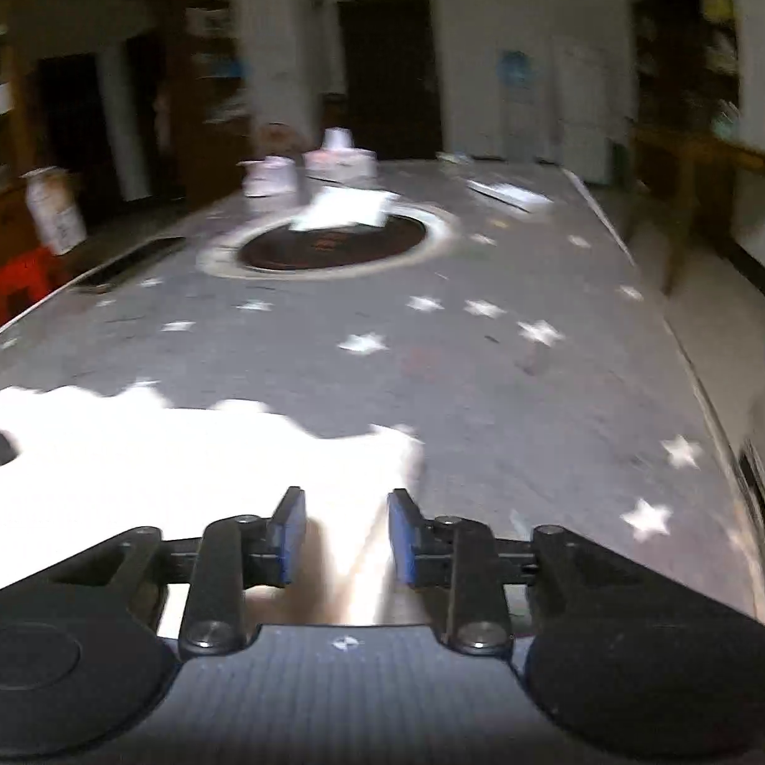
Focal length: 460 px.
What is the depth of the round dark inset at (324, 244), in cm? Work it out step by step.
Actual size ≈ 22.6 cm
Edge pixels: (239, 251), (426, 236)
Size in the image = sqrt((426 - 239)^2 + (251 - 236)^2) = 188 px
Depth = focal length * actual size / size in the image = 460 * 22.6 / 188 = 55.3 cm
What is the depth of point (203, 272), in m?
0.485
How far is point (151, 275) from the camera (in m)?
0.512
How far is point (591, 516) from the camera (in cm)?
17.8
